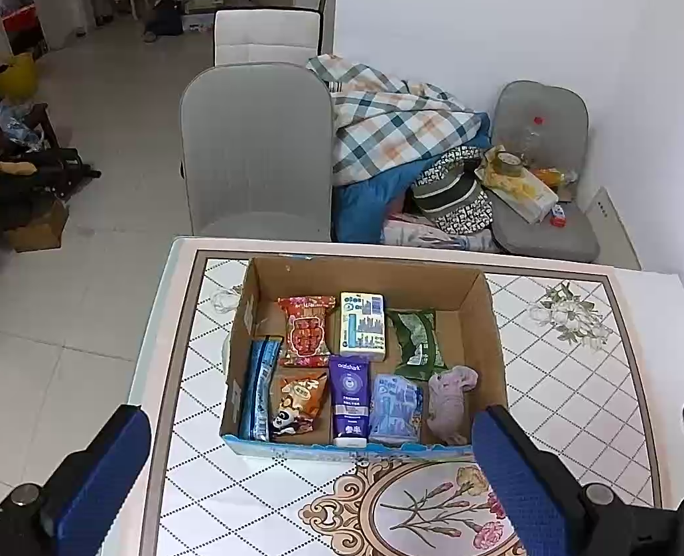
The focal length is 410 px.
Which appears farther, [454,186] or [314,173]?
[454,186]

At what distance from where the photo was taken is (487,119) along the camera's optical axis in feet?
3.772

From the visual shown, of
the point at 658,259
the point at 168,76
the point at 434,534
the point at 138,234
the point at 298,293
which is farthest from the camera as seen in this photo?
the point at 168,76

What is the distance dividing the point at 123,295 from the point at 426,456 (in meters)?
1.349

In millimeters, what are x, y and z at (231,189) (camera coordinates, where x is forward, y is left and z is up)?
(1022, 287, 234)

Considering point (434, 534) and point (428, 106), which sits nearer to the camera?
point (434, 534)

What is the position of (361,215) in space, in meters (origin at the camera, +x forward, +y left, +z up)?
(1.147, -0.056, 0.176)

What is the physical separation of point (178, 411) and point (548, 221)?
1200mm

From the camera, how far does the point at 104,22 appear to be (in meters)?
3.226

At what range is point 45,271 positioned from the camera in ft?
4.651

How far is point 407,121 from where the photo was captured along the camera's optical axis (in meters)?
1.069

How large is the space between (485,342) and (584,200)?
108.8 centimetres

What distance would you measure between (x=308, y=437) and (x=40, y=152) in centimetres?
184.7

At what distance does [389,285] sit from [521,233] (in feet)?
2.548

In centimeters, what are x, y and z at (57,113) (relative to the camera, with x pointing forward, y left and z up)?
(213.9, 193.3, 116.2)

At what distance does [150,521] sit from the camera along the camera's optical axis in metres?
0.412

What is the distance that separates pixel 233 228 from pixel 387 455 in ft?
2.599

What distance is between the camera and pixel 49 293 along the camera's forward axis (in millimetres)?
1364

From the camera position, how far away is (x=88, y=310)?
52.93 inches

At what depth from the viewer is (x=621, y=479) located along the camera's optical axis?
0.484 metres

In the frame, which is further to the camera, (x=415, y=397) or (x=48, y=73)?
(x=48, y=73)

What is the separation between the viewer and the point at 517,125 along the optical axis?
47.10 inches

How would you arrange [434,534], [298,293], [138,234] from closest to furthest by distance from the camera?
[434,534]
[298,293]
[138,234]
